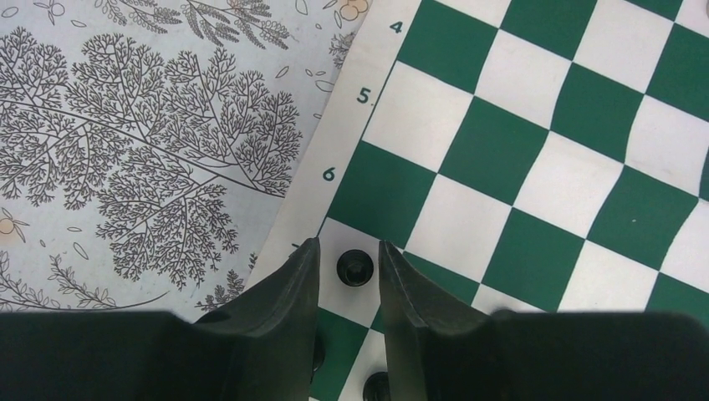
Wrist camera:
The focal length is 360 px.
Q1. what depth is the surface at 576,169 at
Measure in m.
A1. 0.161m

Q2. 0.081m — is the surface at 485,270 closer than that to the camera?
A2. no

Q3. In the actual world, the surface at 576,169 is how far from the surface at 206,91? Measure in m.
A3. 0.169m

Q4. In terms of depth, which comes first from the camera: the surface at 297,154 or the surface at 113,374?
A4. the surface at 113,374

